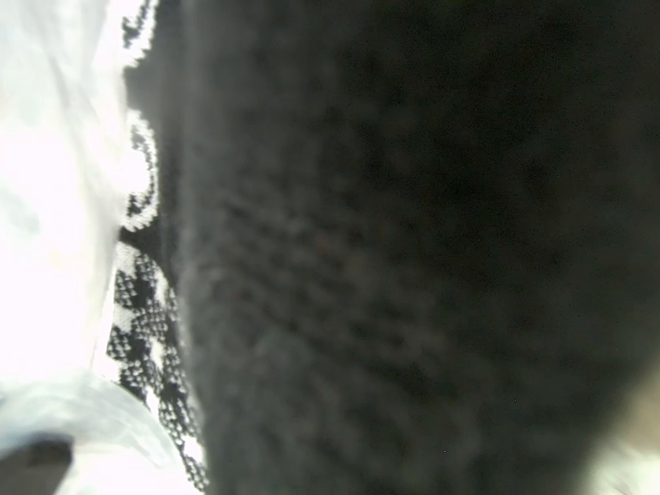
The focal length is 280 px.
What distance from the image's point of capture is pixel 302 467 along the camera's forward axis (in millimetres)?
58

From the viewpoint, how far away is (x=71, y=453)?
85 mm

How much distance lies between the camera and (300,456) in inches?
2.31

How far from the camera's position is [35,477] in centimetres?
7.6

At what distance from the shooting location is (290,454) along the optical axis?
0.060m

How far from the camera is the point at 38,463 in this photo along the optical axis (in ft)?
0.248

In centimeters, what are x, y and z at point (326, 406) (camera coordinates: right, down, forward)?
(-0.1, 3.1, 5.7)

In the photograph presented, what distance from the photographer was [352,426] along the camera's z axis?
0.055m

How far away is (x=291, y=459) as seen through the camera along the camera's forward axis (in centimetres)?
5.9

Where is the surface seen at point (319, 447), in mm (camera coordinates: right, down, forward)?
(-2, 39, 58)

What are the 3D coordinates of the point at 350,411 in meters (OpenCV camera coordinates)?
(0.004, 0.030, 0.055)

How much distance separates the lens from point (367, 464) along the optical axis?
53 mm
